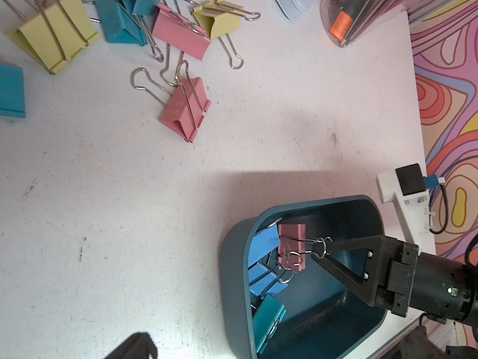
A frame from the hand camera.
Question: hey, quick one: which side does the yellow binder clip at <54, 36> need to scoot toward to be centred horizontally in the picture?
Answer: Right

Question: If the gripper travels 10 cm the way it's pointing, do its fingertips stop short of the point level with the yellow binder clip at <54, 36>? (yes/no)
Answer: Yes

